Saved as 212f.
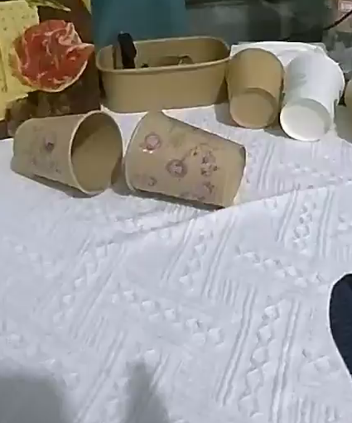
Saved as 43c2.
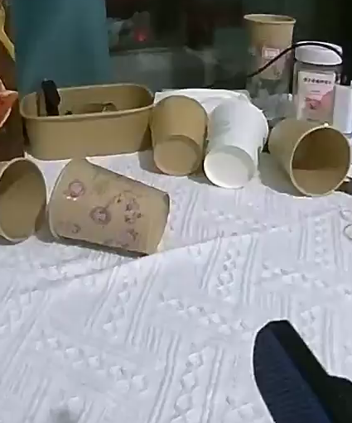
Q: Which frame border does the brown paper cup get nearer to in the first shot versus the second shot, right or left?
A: right
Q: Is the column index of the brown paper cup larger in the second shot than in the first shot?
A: no
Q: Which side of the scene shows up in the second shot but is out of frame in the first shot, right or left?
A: right
